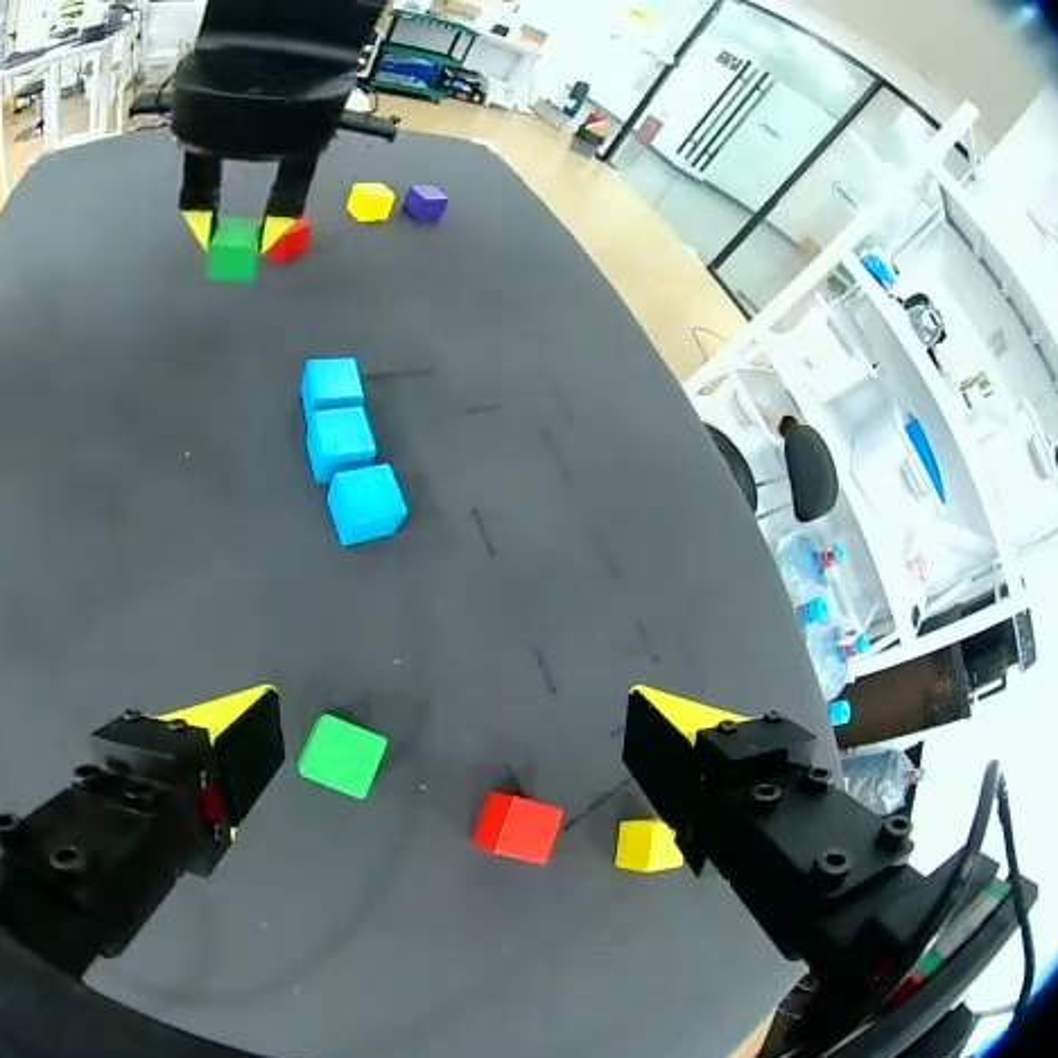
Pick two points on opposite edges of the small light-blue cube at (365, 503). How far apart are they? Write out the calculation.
Real size: about 3.7 cm
Opposite edges: (330, 512), (400, 495)
Size in pixels = sqrt((400 - 330)^2 + (512 - 495)^2) = 72 px
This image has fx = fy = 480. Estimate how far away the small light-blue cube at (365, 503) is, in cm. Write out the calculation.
Distance from the camera = focal length * real size / size in pixels = 480 * 3.7 / 72 = 24.7 cm
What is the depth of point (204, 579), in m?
0.212
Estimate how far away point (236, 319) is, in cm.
28.0
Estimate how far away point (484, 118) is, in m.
2.589
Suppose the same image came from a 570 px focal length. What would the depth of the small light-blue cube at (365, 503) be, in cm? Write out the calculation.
Distance from the camera = focal length * real size / size in pixels = 570 * 3.7 / 72 = 29.3 cm
